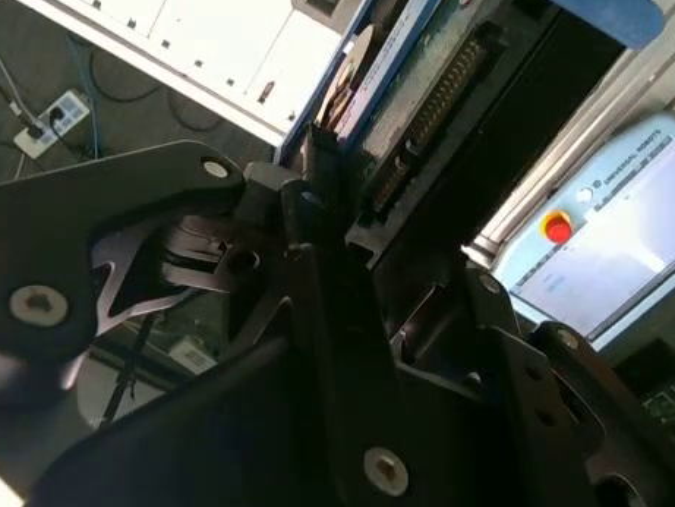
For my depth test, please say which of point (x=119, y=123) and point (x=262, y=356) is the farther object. point (x=119, y=123)
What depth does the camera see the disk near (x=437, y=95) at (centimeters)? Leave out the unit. 11.4
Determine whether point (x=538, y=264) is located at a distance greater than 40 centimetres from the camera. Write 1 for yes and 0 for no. 1
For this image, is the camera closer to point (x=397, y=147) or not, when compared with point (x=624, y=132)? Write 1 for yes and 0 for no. 1
